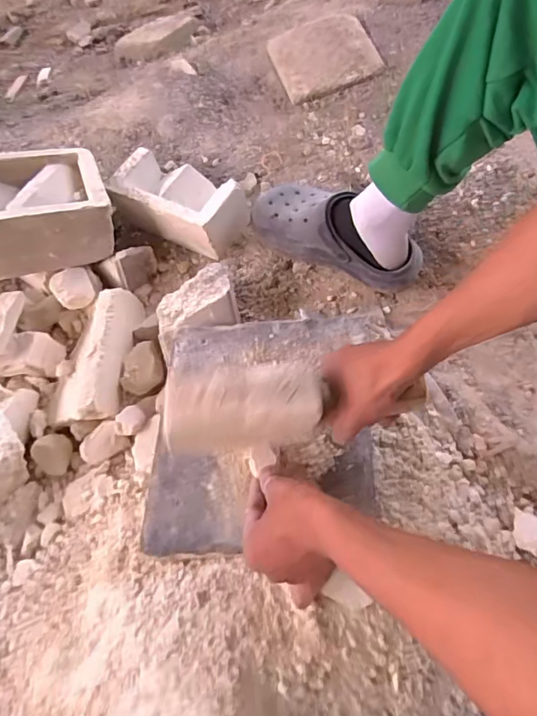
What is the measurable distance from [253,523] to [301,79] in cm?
74.4

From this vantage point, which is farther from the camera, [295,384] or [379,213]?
[379,213]

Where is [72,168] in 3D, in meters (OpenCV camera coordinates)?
(-0.319, -0.318, 0.779)

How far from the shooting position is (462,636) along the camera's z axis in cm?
30.6

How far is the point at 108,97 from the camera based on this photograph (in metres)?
1.056

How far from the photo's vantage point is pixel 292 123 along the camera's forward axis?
0.839 meters

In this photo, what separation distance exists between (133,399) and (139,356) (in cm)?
5.6

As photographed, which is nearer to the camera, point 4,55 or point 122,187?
point 122,187

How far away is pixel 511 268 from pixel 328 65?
0.679m

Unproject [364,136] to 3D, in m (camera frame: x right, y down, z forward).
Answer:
(0.174, -0.407, 0.795)

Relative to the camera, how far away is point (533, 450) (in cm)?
58.8

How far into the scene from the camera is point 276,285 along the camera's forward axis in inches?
29.58

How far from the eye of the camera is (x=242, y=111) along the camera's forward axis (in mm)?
890

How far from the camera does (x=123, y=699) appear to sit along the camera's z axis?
0.532m

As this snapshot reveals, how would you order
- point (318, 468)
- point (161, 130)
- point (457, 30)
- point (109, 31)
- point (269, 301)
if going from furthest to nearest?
1. point (109, 31)
2. point (161, 130)
3. point (269, 301)
4. point (318, 468)
5. point (457, 30)

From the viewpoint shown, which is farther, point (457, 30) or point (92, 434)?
point (92, 434)

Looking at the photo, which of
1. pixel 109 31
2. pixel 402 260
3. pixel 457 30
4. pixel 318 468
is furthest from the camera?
pixel 109 31

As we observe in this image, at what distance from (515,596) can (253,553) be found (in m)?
0.242

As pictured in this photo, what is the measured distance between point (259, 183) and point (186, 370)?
1.192 feet

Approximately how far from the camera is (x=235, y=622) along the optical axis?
53.7 cm

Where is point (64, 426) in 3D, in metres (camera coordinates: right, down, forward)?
(-0.254, 0.065, 0.713)

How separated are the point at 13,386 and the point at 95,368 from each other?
145mm

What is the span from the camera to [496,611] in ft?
0.992
